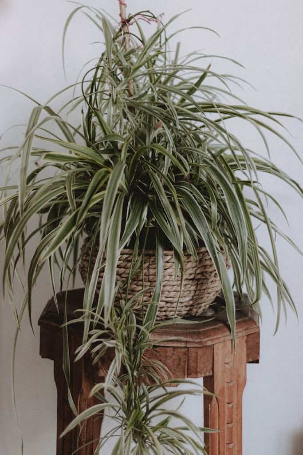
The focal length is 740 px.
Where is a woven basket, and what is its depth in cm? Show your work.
Pixel: (192, 282)
Endpoints: (80, 262), (219, 290)
Span in the image = √((219 - 80)² + (290 - 262)²) = 142 px
Physical span ≈ 22.5 cm
Depth = focal length · physical span / span in the image = 740 · 22.5 / 142 = 117.3 cm
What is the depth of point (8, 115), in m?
1.521
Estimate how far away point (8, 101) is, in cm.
151.8
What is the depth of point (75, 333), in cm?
118.9
